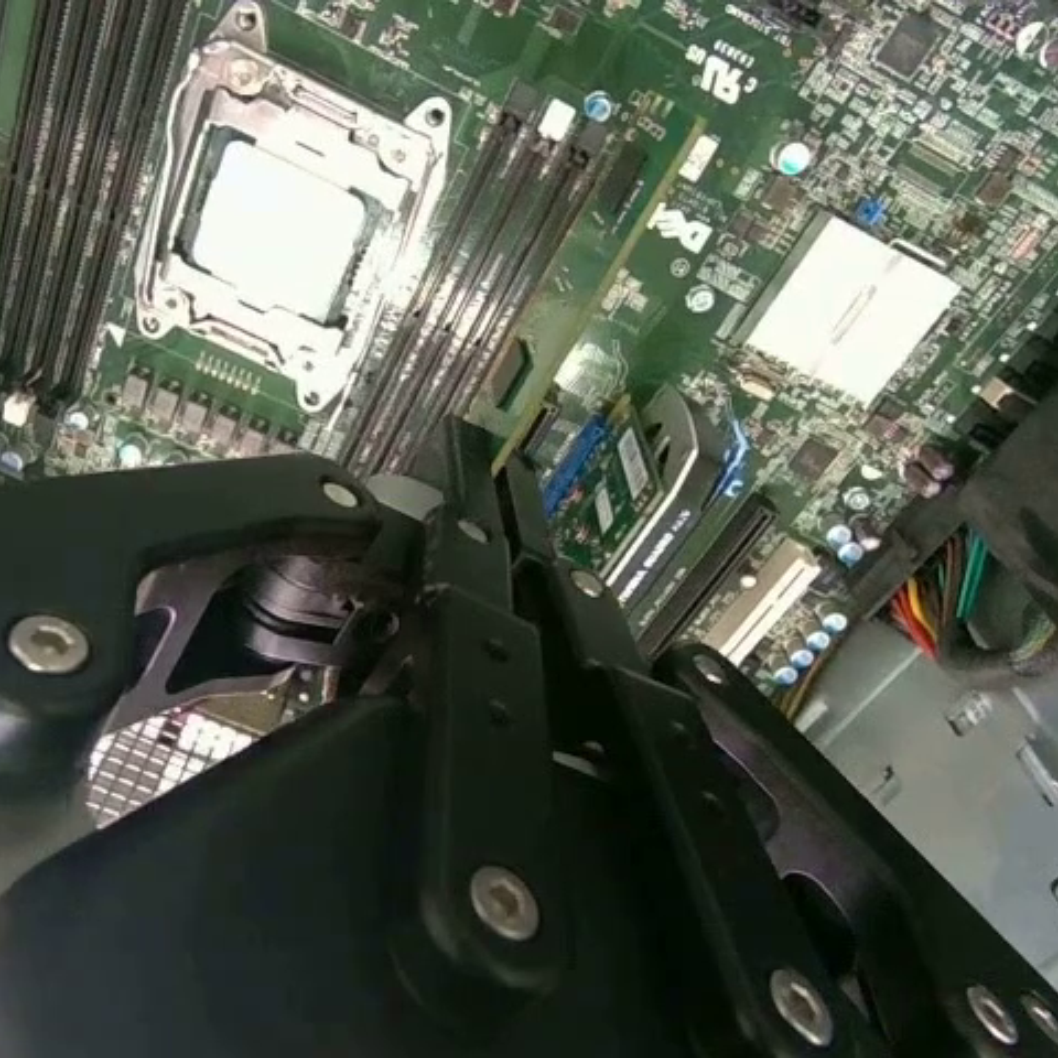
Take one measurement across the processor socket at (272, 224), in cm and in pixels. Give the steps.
Physical size ≈ 8.2 cm
Edges: (216, 341), (337, 91)
Apparent size = √((337 − 216)² + (341 − 91)²) = 278 px
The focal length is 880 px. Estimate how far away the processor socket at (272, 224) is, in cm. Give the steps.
Depth = focal length × physical size ÷ apparent size = 880 × 8.2 ÷ 278 = 26.0 cm
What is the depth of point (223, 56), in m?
0.234
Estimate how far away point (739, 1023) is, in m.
0.062
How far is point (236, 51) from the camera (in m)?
0.233
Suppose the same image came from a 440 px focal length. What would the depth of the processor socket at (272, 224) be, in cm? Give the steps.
Depth = focal length × physical size ÷ apparent size = 440 × 8.2 ÷ 278 = 13.0 cm
